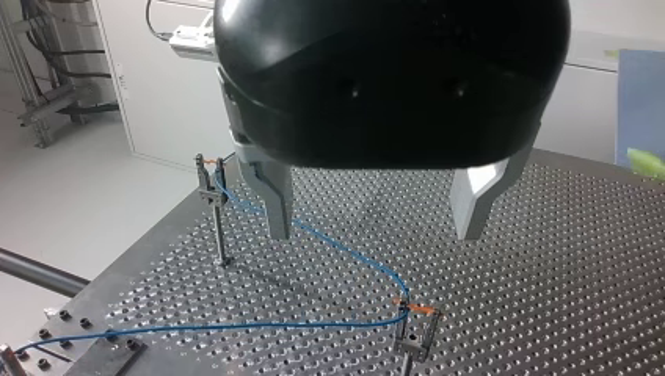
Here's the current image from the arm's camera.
Of the two, the point at (41,104) and the point at (135,336), the one nearest the camera is the point at (135,336).
The point at (41,104) and the point at (110,289) sit about 185.5 centimeters from each other.
The 3D distance between the point at (245,354) and the point at (621,79) comes to 110.2 centimeters.
The vector from the point at (126,160) to the point at (135,336) has a length of 174.8 centimeters.
Of the pair the point at (621,79) and the point at (592,282), the one farther out is the point at (621,79).
In this image, the depth of the point at (245,354) is roughly 53.8 centimeters.
Seen from the camera, the point at (126,160) lies at a depth of 212.0 centimeters.
The point at (110,289) lies at roughly 60.8 centimeters from the camera.
